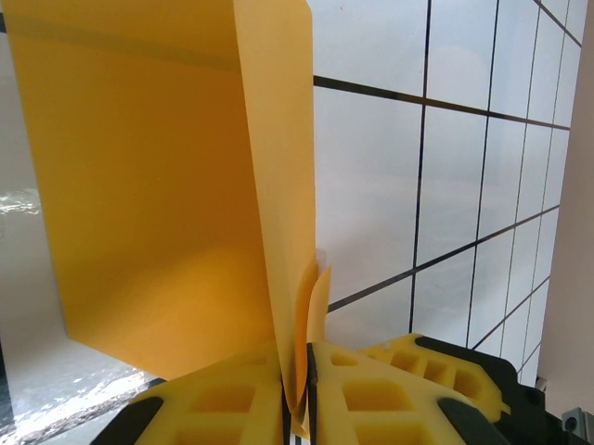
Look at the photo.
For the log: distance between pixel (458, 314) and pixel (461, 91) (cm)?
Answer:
~16.7cm
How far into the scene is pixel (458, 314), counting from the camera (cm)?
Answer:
~28.8cm
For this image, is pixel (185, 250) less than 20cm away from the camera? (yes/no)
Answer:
Yes
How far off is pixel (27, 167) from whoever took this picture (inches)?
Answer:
~3.4in
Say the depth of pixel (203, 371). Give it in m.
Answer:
~0.073m
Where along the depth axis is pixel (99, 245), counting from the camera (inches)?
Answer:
~3.9in
